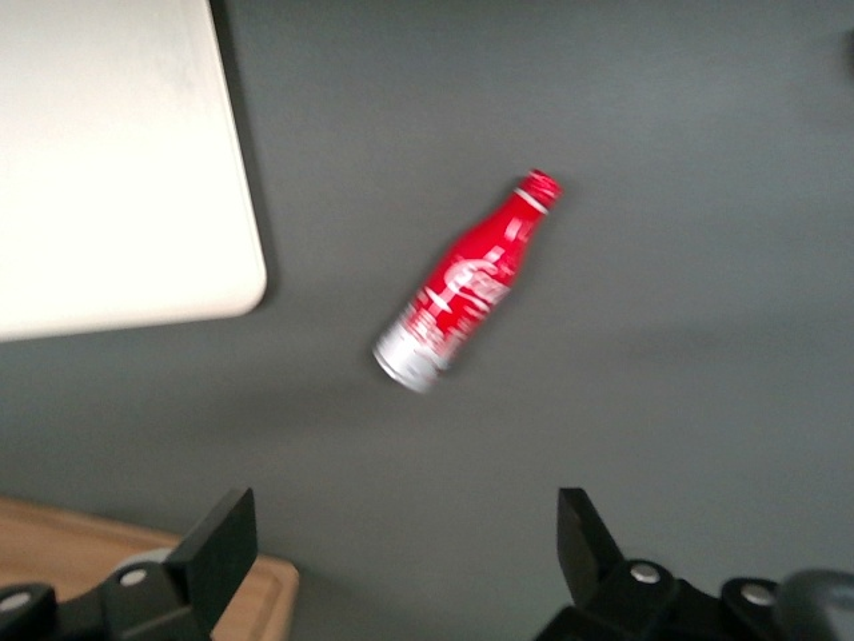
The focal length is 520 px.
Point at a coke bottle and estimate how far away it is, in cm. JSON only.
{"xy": [467, 283], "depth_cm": 37.2}
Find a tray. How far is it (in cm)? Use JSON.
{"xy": [120, 160], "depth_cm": 39.5}
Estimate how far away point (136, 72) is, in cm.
37.7
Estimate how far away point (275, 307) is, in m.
0.429
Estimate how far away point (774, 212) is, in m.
0.403
